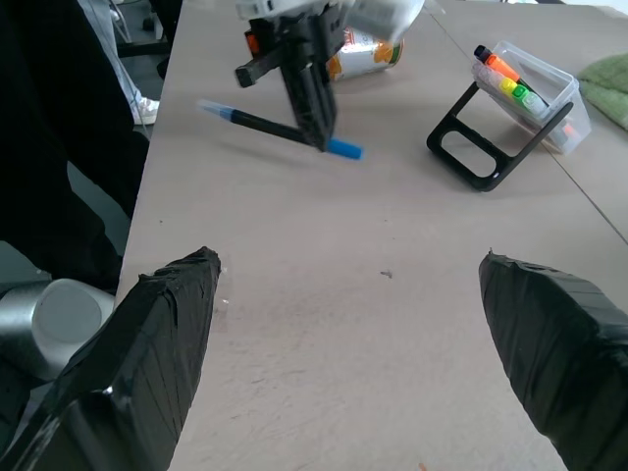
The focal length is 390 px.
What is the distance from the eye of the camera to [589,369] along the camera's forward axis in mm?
62

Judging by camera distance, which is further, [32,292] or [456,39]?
[456,39]

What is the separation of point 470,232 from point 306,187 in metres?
0.13

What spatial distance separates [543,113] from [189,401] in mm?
313

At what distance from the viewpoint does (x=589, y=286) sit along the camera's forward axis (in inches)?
2.83

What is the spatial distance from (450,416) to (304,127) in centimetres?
20.5

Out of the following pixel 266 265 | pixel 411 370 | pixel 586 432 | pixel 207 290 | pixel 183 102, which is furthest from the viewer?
pixel 183 102

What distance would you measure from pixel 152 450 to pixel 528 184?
0.36m

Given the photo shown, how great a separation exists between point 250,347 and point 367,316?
73 millimetres

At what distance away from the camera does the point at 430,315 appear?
0.24 metres

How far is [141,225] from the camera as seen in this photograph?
0.883 ft

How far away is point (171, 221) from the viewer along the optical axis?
0.28 metres

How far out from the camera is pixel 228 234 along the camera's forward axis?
27.2cm

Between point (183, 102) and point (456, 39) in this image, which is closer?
point (183, 102)

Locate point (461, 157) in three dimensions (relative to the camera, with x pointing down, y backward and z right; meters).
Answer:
(-0.070, -0.339, 0.136)

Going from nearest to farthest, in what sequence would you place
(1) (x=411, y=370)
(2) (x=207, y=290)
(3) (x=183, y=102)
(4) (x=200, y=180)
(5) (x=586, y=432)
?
1. (5) (x=586, y=432)
2. (2) (x=207, y=290)
3. (1) (x=411, y=370)
4. (4) (x=200, y=180)
5. (3) (x=183, y=102)

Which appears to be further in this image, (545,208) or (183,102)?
(183,102)

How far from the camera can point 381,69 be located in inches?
16.77

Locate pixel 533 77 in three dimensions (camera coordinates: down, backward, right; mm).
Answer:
(-126, -300, 178)

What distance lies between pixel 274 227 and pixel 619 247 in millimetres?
266

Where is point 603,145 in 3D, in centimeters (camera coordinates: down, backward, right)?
(-9.3, -38.6, 30.1)

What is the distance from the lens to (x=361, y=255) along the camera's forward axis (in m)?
0.27

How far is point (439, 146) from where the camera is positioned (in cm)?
33.3
